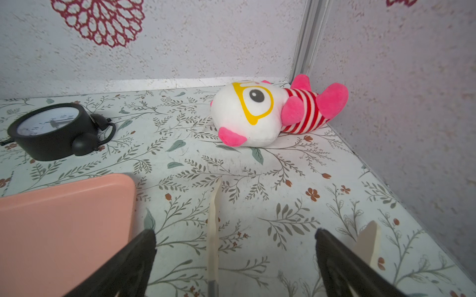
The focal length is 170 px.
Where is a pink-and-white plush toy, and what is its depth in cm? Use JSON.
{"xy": [256, 110], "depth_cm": 20.9}
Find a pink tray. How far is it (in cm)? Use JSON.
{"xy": [65, 225], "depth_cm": 17.4}
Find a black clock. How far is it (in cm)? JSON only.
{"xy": [55, 132], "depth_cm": 22.7}
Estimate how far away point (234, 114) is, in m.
0.21
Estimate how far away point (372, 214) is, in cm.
19.4
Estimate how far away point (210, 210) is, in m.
0.18
